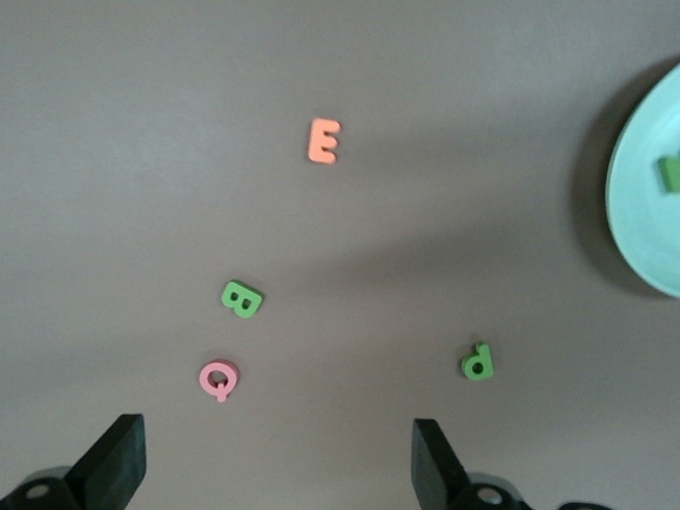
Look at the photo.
> left/right distance from the fingertips to the mint green plate near (x=645, y=216)
Answer in centimetres. Just the number. Positive means left.
-28.4
> vertical offset, wrist-cam image, gripper line to the mint green plate near (x=645, y=216)
Answer in centimetres. Just the number. Positive means down.
-8.6
> Approach-axis distance from fingertips to the mint green plate near (x=645, y=216), please. Answer in centimetres. Just the number.
21.1
